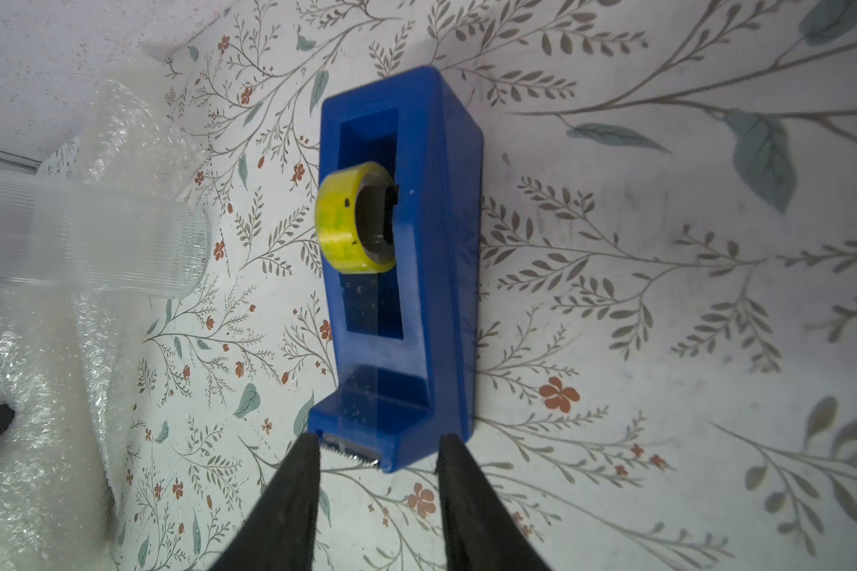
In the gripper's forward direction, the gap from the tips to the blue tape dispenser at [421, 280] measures five centimetres.
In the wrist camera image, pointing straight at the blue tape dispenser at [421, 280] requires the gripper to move up.
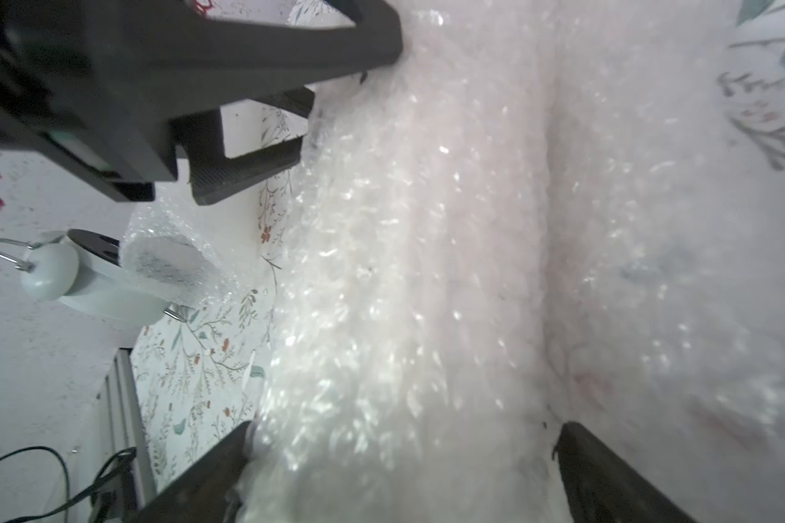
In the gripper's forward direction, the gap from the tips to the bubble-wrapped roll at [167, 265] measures nineteen centimetres.
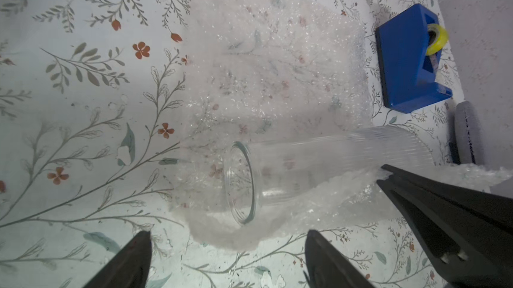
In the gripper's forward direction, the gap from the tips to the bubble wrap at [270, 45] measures twenty-two centimetres.
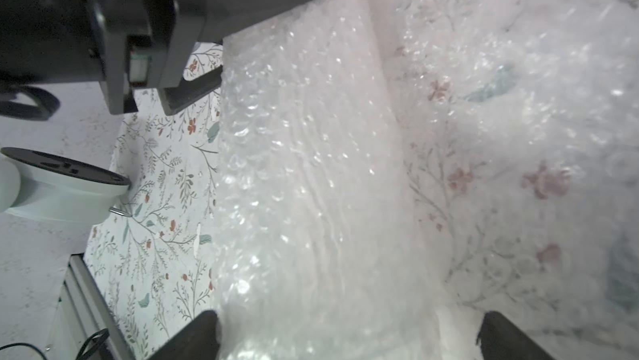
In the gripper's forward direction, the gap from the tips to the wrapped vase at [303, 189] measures three centimetres.
